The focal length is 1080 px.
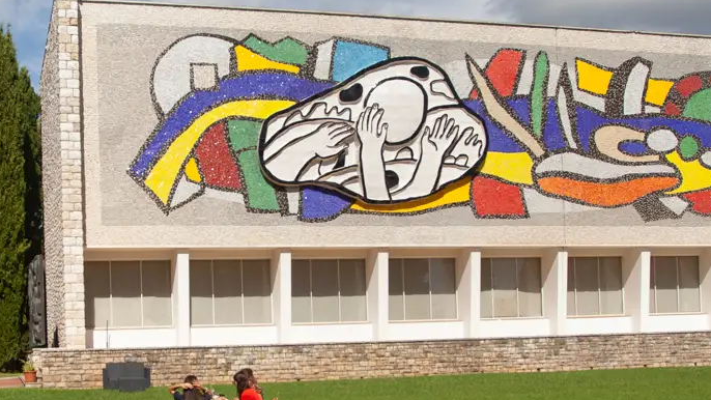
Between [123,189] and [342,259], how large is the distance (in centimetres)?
697

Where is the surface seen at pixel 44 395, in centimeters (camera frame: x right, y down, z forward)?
(-682, 428, 2296)

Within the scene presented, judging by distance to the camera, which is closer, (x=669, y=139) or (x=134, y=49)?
(x=134, y=49)

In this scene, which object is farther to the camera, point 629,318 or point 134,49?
point 629,318

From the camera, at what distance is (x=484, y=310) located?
105ft

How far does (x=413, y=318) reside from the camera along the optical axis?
31.1 metres

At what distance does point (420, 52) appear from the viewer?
29.7 meters

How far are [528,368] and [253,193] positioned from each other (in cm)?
868

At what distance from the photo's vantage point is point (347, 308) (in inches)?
1207

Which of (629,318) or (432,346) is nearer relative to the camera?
(432,346)

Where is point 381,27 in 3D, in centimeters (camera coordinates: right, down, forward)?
(66, -464, 2936)

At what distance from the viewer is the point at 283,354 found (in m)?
26.7

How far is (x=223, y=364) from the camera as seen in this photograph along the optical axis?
26.1 metres

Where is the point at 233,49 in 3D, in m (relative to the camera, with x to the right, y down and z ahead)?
(-3.18, -3.90, 27.86)

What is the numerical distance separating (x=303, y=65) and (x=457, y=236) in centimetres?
635

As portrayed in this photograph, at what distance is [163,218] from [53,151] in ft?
19.7

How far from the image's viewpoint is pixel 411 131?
96.3 ft

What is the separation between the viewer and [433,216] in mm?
29707

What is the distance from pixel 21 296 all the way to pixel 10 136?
5196mm

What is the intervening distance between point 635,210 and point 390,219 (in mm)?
7795

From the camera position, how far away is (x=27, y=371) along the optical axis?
2960cm
